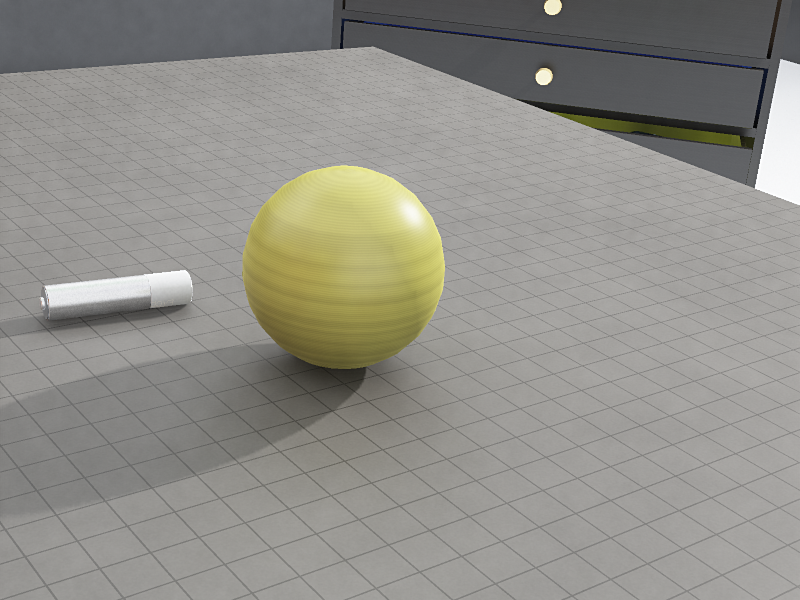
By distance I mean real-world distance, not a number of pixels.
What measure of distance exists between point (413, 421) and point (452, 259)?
0.400ft

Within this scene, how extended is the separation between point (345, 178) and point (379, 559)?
0.110 metres

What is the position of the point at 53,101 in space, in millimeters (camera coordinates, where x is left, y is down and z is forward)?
(164, -94, 594)

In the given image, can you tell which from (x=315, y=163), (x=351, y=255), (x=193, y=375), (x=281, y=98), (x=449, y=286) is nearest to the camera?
(x=351, y=255)

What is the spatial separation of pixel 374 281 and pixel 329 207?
0.023 metres

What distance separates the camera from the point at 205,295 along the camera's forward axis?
0.398 meters

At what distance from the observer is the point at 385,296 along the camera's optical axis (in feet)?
1.075

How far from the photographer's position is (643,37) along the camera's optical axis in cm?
197.5

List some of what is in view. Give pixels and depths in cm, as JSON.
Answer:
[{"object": "battery", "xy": [115, 295], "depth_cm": 37.4}]

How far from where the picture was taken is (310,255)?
0.325 meters

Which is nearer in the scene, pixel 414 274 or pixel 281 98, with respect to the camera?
pixel 414 274

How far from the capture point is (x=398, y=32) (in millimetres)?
2051

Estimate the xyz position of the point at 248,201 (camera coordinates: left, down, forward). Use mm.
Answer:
(59, -38, 484)

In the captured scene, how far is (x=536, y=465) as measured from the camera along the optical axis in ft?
1.036

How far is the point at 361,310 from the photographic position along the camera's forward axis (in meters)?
0.327

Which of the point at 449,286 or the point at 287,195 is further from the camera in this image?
the point at 449,286

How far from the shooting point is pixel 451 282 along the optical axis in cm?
42.4

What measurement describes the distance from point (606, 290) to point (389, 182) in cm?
11.7
